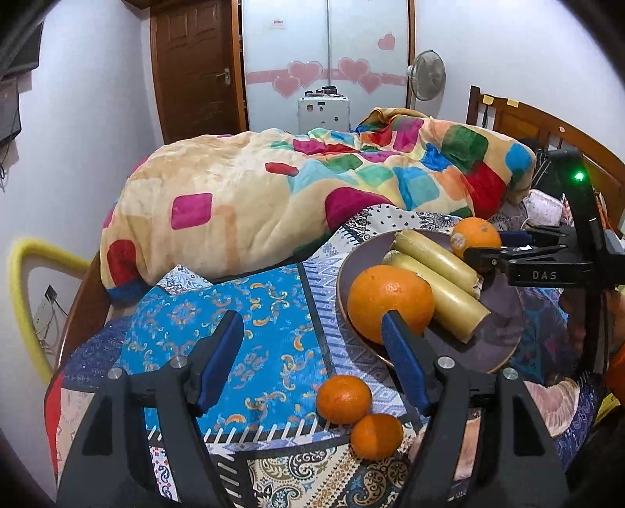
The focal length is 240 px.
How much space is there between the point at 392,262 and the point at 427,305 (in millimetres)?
73

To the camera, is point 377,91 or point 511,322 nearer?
point 511,322

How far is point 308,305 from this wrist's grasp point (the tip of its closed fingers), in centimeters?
9.5

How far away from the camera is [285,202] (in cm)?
44.9

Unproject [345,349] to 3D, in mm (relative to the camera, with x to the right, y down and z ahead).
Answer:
(26, 80, 184)

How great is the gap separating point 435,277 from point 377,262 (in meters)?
0.072

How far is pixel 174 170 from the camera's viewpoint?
495 mm

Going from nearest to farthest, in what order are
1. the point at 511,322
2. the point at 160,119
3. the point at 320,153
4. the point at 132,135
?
the point at 511,322
the point at 320,153
the point at 132,135
the point at 160,119

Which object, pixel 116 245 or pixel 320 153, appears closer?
pixel 116 245

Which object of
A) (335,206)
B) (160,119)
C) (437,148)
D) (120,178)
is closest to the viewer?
(335,206)

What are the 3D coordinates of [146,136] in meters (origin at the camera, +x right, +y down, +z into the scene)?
(-1.655, -1.142, 1.755)

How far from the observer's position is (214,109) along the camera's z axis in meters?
1.981

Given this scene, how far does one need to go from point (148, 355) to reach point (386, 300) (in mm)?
217

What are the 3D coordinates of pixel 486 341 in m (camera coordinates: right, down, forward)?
(0.152, 0.079, 0.160)

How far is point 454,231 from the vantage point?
0.221m

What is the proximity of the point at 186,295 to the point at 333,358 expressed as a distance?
0.169 m

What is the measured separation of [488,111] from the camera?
1041 millimetres

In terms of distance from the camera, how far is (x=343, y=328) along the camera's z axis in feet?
0.658

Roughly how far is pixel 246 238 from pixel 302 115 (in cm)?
138.4

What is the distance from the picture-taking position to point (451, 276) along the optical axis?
7.73 inches

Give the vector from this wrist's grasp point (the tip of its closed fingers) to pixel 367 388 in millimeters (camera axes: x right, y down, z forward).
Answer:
(36, 54, 5)

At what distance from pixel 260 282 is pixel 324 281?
0.220 ft

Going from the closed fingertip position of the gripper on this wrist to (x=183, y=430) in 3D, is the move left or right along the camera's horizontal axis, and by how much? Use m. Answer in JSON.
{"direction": "left", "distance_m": 0.034}

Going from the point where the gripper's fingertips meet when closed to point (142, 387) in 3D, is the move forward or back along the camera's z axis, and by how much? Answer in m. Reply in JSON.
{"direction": "back", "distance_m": 0.073}

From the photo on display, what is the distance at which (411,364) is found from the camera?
76mm

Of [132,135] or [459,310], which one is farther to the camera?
[132,135]

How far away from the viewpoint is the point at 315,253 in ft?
1.353
